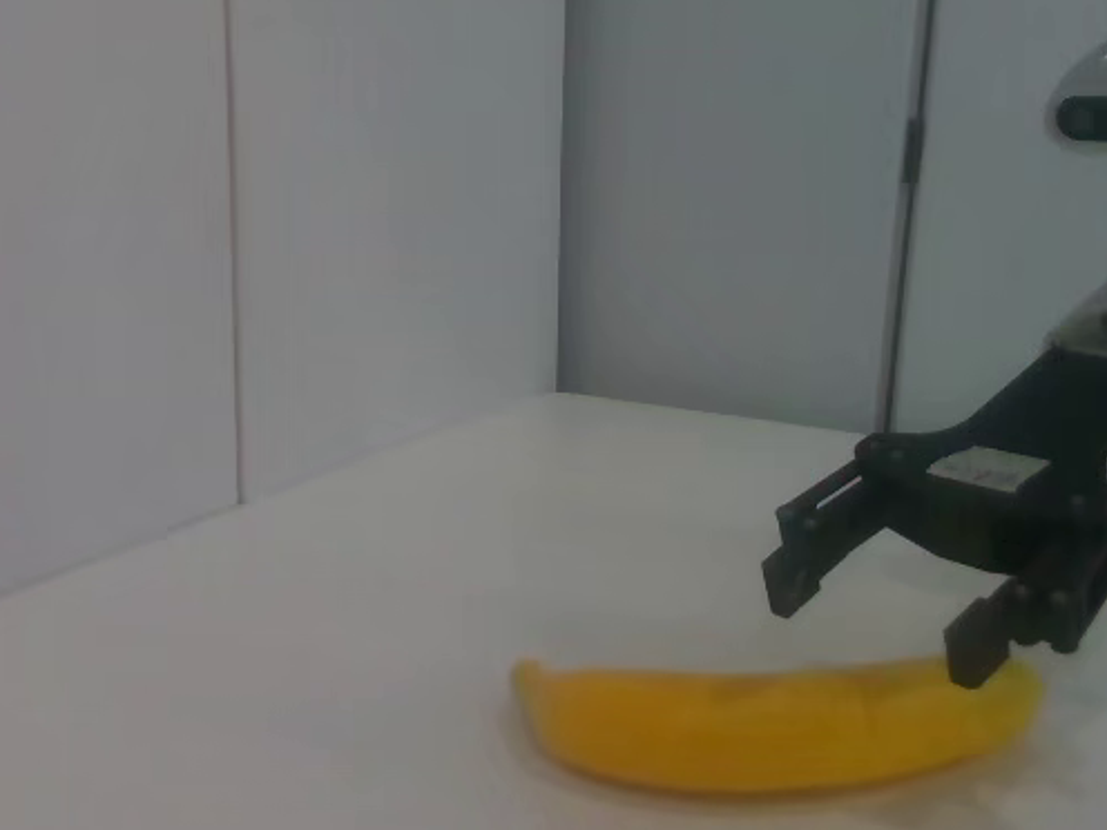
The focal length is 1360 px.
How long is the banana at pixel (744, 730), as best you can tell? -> The maximum extent of the banana at pixel (744, 730) is roughly 0.172 m.
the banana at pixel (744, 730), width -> The banana at pixel (744, 730) has a width of 0.040 m.
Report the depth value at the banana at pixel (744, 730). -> The banana at pixel (744, 730) appears at a camera distance of 0.435 m.
